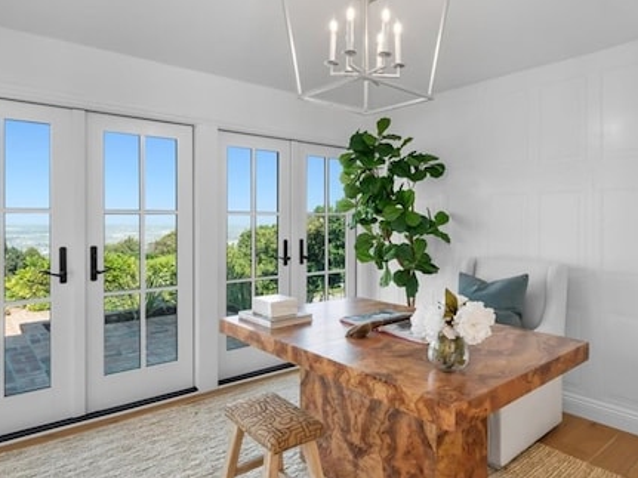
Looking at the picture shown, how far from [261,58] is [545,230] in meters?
2.34

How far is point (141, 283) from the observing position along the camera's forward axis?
3.28 metres

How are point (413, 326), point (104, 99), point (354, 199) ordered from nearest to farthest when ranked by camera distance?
point (413, 326) < point (104, 99) < point (354, 199)

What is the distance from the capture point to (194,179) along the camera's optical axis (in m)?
3.41

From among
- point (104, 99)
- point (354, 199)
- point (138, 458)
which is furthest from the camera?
point (354, 199)

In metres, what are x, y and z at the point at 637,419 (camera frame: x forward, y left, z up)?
(2.53, -1.94, -1.10)

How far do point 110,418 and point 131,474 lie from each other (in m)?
0.79

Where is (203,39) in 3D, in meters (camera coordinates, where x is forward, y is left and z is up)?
(2.90, 0.72, 1.27)

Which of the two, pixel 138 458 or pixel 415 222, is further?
pixel 415 222

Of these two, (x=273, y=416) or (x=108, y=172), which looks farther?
(x=108, y=172)

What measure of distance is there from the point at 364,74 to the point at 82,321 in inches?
95.3

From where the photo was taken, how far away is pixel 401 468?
1800 millimetres

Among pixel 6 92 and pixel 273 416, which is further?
pixel 6 92

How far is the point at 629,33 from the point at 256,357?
349 centimetres

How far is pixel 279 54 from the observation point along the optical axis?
3115 millimetres

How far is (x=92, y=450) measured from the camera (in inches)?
105

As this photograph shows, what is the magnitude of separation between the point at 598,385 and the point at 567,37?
2.22 metres

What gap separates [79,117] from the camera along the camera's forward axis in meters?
2.99

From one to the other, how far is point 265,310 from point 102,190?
5.51 ft

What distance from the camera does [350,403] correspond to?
6.67 feet

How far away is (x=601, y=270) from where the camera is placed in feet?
8.80

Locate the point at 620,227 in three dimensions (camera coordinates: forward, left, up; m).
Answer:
(2.59, -1.89, 0.07)

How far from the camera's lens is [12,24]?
2682 mm
